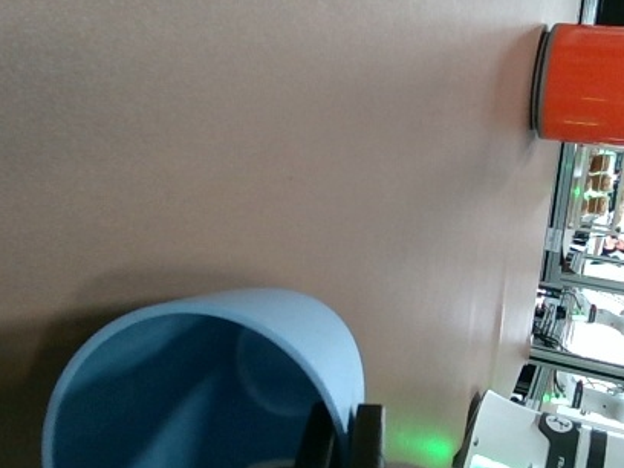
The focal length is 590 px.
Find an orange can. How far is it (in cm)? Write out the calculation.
Pixel: (609, 80)
Endpoints: (604, 145), (615, 26)
Span in the image = √((615 - 604)² + (145 - 26)²) = 120 px
Actual span ≈ 17.6 cm
Distance = focal length · actual span / span in the image = 590 · 17.6 / 120 = 86.5 cm
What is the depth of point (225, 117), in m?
0.221
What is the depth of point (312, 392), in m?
0.244
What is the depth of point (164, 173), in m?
0.196
